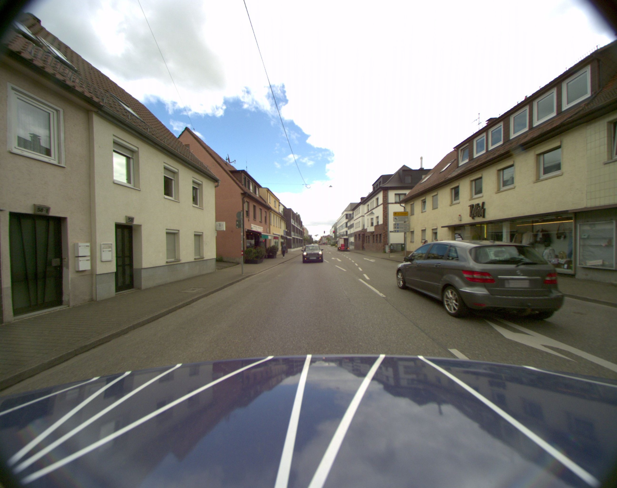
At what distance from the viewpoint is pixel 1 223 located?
165 inches

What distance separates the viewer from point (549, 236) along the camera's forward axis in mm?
10283

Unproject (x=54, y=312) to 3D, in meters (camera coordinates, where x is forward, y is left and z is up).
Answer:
(5.10, 6.01, -1.55)

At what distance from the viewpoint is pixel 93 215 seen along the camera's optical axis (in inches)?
227

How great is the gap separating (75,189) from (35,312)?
295 cm

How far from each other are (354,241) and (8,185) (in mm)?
62265

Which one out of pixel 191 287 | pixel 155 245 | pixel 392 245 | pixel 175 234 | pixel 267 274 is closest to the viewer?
pixel 155 245

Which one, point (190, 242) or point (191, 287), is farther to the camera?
point (190, 242)

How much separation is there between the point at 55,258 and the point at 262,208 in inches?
706

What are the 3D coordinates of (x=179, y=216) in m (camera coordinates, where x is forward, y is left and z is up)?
(9.24, 5.57, 1.27)

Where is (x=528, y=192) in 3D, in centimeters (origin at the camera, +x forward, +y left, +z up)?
(989, -997, 246)

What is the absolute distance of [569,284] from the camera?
3.15 metres

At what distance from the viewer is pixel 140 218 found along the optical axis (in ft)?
23.8

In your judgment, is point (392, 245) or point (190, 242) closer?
point (190, 242)

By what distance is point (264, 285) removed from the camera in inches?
361

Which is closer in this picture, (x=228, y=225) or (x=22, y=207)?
(x=22, y=207)

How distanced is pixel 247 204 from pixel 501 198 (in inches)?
666

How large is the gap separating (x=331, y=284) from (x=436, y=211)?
1347 centimetres

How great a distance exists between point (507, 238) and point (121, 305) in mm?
16285

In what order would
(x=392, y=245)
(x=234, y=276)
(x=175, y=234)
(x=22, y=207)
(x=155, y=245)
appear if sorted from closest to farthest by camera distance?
(x=22, y=207) → (x=155, y=245) → (x=175, y=234) → (x=234, y=276) → (x=392, y=245)

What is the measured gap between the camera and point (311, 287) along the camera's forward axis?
8453mm

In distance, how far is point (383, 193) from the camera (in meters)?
30.9

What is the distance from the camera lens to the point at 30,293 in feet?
15.4
